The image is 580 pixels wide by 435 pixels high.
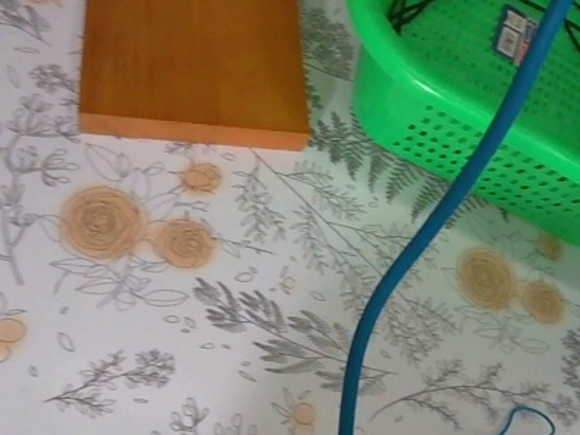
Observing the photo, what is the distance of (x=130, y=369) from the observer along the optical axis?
258mm

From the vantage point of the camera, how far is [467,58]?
396 mm

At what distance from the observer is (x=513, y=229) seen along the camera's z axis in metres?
0.348

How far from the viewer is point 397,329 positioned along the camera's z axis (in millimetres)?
299

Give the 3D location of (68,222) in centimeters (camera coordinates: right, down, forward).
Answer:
(-10.7, 0.3, 28.1)

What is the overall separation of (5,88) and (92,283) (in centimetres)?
11.4

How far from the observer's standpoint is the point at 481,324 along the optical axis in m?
0.313

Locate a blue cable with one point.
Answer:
(445, 208)

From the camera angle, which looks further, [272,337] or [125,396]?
[272,337]

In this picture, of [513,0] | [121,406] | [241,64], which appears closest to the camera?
[121,406]

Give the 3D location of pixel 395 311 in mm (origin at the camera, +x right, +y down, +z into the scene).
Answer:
(58, 52, 303)

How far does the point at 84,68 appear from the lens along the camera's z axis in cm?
30.0

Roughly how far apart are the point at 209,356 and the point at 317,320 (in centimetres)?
5.8

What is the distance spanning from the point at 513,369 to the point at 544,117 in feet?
0.609

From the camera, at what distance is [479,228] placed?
1.120ft

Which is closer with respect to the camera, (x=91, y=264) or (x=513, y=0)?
(x=91, y=264)

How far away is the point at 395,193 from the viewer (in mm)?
336

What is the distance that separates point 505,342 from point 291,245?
0.136m
